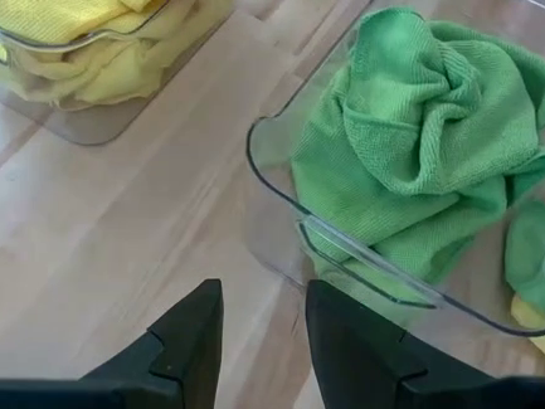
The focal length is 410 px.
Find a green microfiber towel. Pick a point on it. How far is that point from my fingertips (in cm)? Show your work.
Where the fingertips would meet: pixel (269, 301), depth ≈ 11.0 cm
Green microfiber towel: pixel (421, 155), depth ≈ 25.0 cm
Ahead = object depth - fingertip depth = 25.0 - 11.0 = 14.0 cm
Right of the fingertips ≈ 10.6 cm
Down from the fingertips ≈ -6.5 cm
Straight-line distance = √(ahead² + right² + down²) = √(14.0² + 10.6² + (-6.5)²) = 18.7 cm
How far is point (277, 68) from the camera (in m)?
0.37
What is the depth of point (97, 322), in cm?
26.0
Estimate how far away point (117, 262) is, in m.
0.28
